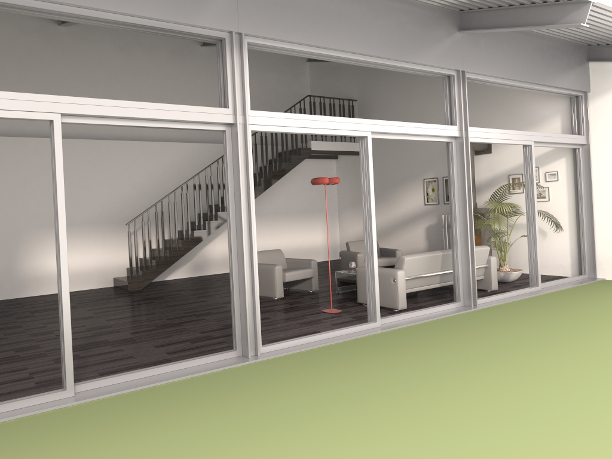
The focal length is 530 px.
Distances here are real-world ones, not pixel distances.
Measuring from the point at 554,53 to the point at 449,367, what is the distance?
5806 mm

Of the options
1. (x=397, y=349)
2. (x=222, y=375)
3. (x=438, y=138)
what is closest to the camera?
(x=222, y=375)

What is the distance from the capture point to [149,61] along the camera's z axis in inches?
489

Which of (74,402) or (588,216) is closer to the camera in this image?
(74,402)

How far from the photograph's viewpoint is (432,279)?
7.33 meters

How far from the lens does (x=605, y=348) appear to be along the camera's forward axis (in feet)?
15.6

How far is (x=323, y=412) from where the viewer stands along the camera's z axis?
3.60 metres

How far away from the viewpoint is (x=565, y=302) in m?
6.90

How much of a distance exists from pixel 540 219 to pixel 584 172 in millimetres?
1171

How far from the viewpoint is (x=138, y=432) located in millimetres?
3408

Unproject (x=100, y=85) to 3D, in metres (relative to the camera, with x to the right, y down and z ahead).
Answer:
(-4.57, -2.75, 11.78)

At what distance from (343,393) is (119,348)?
9.29 ft

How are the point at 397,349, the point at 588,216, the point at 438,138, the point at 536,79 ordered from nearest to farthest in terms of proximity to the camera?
the point at 397,349
the point at 438,138
the point at 536,79
the point at 588,216

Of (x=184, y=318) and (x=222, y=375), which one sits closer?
(x=222, y=375)

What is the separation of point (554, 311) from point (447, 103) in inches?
114

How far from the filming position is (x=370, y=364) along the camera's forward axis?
462 cm

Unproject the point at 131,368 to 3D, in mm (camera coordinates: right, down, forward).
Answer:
(-1607, 1466, 4868)

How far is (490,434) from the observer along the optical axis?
3.13 m

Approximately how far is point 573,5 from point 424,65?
5.54 feet

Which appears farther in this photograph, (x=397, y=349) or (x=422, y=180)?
(x=422, y=180)

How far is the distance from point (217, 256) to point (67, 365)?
8.09 meters

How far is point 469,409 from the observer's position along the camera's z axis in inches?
138

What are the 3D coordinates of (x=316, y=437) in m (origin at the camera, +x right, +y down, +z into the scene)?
(0.06, 1.38, 3.21)
